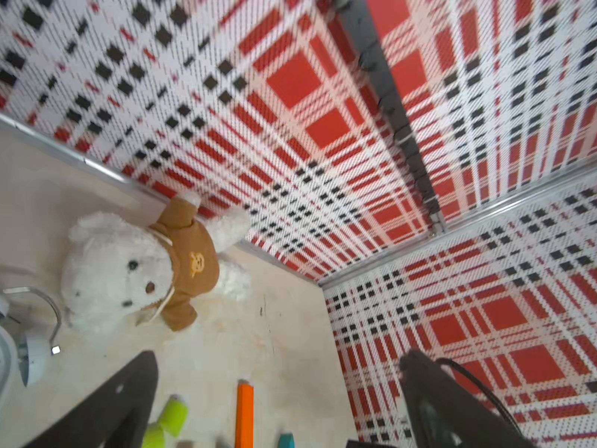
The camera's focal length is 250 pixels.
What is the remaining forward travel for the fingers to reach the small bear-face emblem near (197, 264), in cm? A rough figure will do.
27 centimetres in the pointing direction.

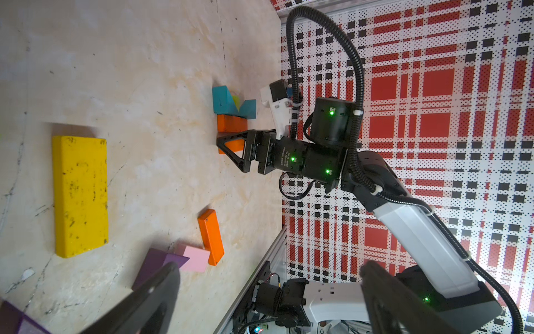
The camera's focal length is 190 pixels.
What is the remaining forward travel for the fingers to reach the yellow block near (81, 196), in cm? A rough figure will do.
6 centimetres in the pointing direction.

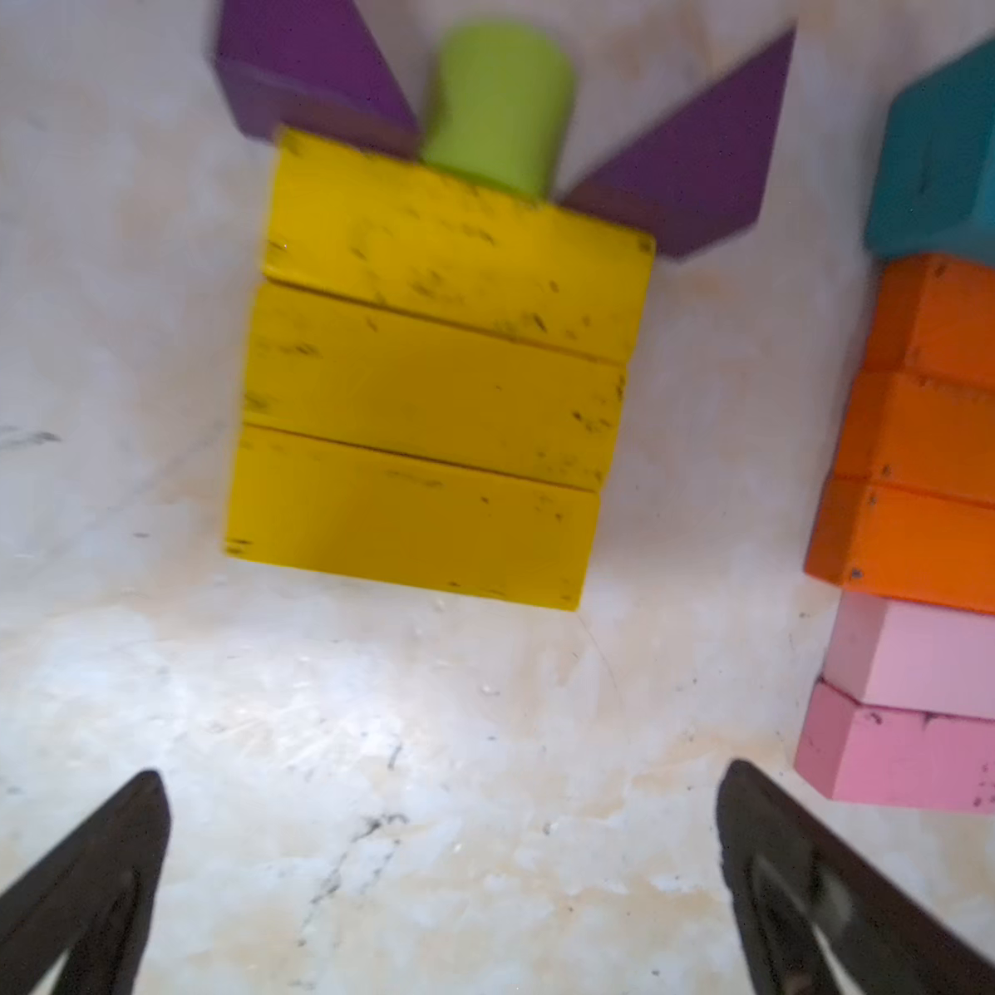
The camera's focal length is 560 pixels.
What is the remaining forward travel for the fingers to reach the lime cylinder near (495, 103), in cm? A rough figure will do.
9 centimetres in the pointing direction.

